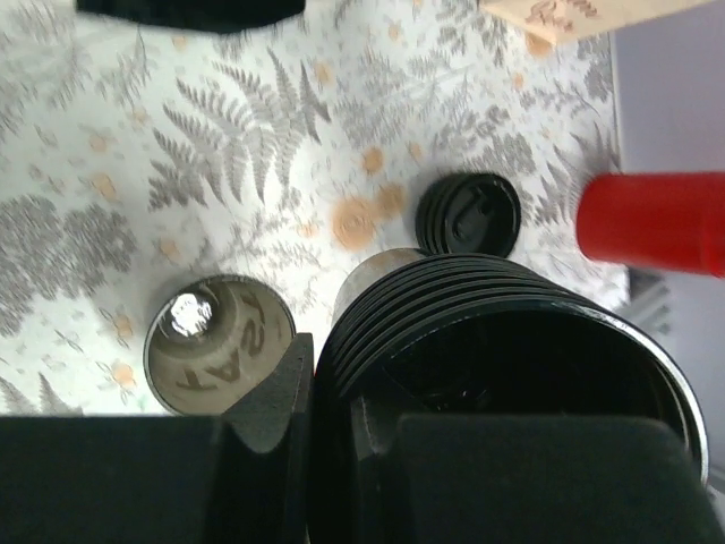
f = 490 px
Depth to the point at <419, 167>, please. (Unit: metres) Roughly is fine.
Roughly 0.44 m from the viewpoint.
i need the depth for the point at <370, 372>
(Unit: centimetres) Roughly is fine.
Maybe 10 cm.
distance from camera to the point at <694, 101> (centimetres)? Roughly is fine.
58 cm, roughly.
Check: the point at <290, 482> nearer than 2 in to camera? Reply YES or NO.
NO
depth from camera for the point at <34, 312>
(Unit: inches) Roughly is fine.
Maybe 12 in.
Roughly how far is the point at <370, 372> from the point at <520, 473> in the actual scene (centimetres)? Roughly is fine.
Straight line: 7 cm.
